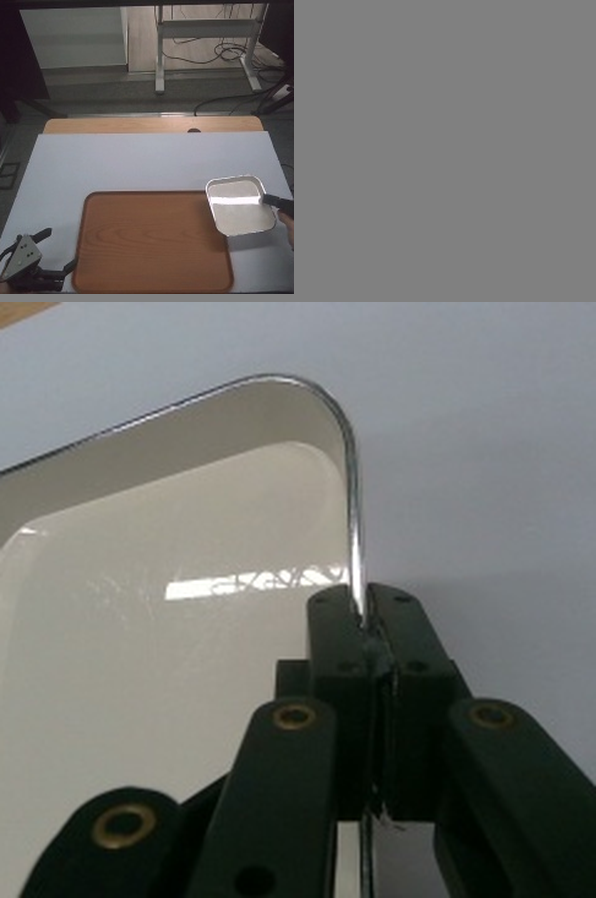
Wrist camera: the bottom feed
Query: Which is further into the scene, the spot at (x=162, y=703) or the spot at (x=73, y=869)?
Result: the spot at (x=162, y=703)
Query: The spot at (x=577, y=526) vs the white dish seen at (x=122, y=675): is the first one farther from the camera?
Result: no
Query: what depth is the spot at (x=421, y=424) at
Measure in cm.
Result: roughly 20.3 cm
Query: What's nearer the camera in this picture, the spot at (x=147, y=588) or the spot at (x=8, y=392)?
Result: the spot at (x=147, y=588)
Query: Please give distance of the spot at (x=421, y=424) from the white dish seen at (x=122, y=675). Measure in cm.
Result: roughly 14.4 cm
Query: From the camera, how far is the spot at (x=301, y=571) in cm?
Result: roughly 17.3 cm
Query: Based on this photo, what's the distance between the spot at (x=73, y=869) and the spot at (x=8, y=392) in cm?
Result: roughly 42.8 cm
